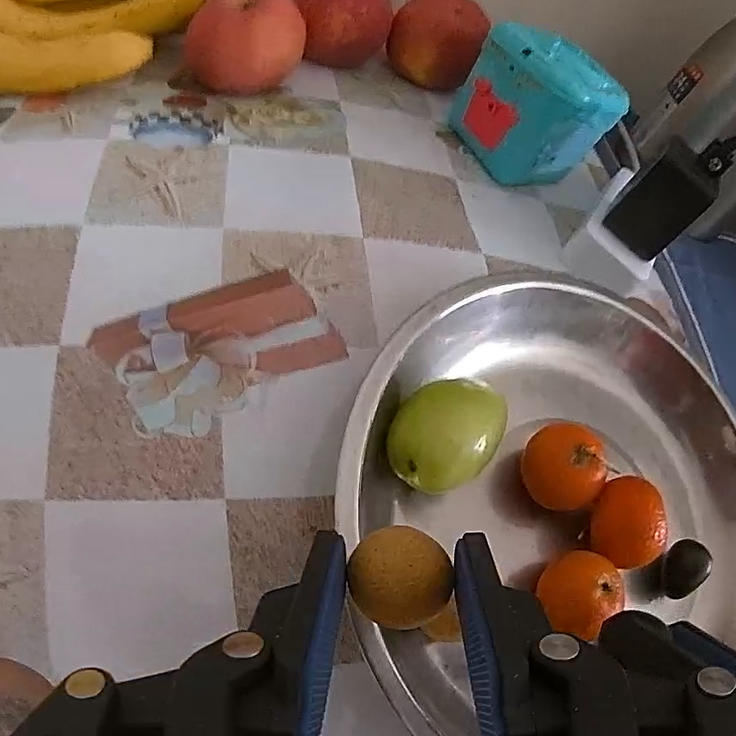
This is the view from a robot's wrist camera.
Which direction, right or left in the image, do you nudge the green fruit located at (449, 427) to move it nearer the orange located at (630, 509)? right
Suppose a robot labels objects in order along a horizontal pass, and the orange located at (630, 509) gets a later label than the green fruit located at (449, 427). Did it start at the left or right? left
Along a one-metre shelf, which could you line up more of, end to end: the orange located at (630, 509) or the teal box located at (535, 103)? the orange
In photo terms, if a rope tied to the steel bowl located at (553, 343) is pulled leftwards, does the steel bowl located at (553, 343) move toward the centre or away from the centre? toward the centre
